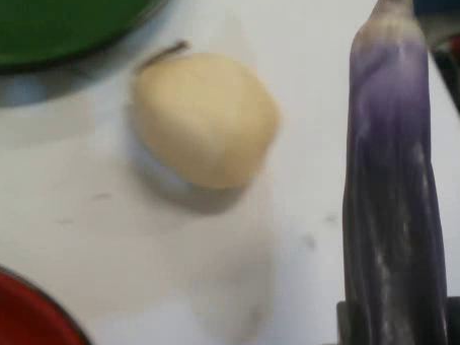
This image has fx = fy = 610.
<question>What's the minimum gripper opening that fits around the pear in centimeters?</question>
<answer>About 8.7 centimetres</answer>
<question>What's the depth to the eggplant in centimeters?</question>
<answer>About 17.4 centimetres</answer>
